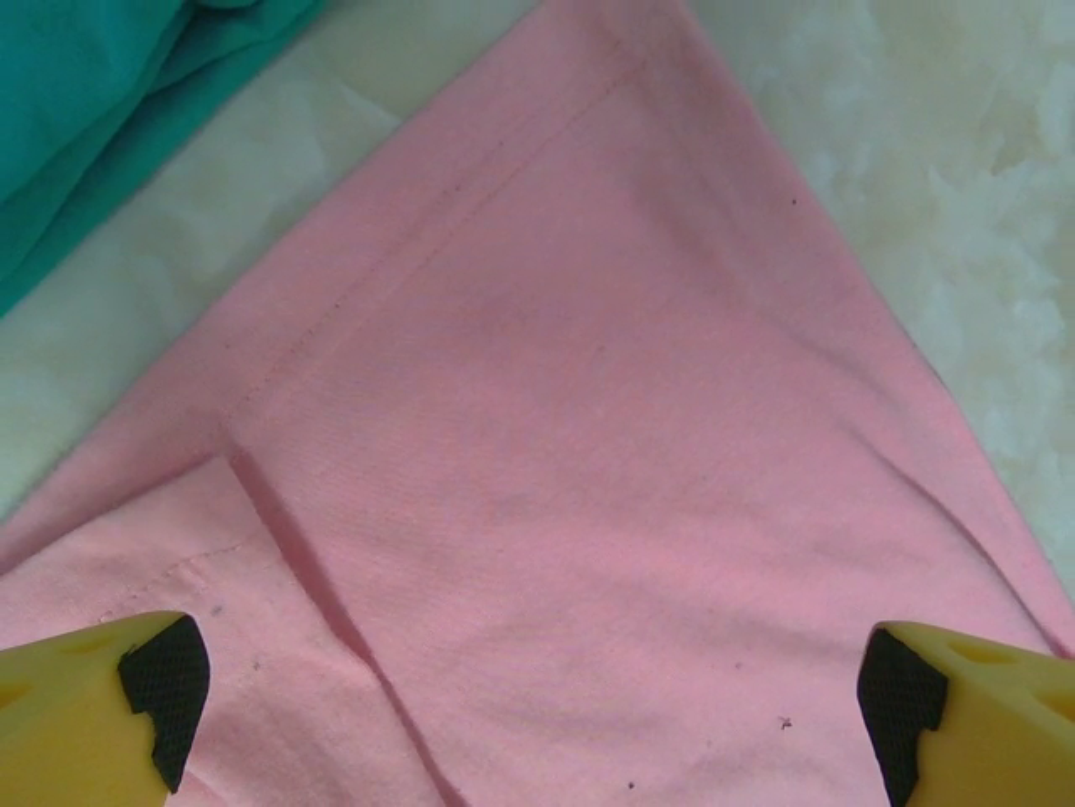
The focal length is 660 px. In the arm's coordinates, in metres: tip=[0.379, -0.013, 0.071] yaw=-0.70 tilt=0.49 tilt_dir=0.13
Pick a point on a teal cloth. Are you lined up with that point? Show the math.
Teal cloth: pixel (110, 83)
Going straight down, the gripper lands at: (442, 537)
Error right in the picture ≈ -0.055 m
Error up in the picture ≈ 0.081 m
Picture right, in the arm's axes = (cos(yaw), sin(yaw)) = (cos(-0.70), sin(-0.70)) = (0.765, -0.644)
Picture up, in the arm's axes = (-sin(yaw), cos(yaw)) = (0.644, 0.765)
Move = error right · picture right + error up · picture up = -0.055 · (0.765, -0.644) + 0.081 · (0.644, 0.765) = (0.010, 0.097) m
New position = tip + move = (0.379, -0.013) + (0.010, 0.097) = (0.389, 0.084) m
Length of the move = √(0.010² + 0.097²) = 0.098 m
Lined up (within 0.02 m)? 0.098 ≥ 0.02, so no
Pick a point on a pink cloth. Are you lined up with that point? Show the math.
Pink cloth: pixel (540, 488)
Going straight down, the gripper lands at: (442, 537)
Error right in the picture ≈ 0.023 m
Error up in the picture ≈ 0.010 m
Picture right, in the arm's axes = (cos(yaw), sin(yaw)) = (cos(-0.70), sin(-0.70)) = (0.765, -0.644)
Picture up, in the arm's axes = (-sin(yaw), cos(yaw)) = (0.644, 0.765)
Move = error right · picture right + error up · picture up = 0.023 · (0.765, -0.644) + 0.010 · (0.644, 0.765) = (0.024, -0.007) m
New position = tip + move = (0.379, -0.013) + (0.024, -0.007) = (0.403, -0.020) m
Length of the move = √(0.024² + (-0.007)²) = 0.025 m
Lined up (within 0.02 m)? 0.025 ≥ 0.02, so no
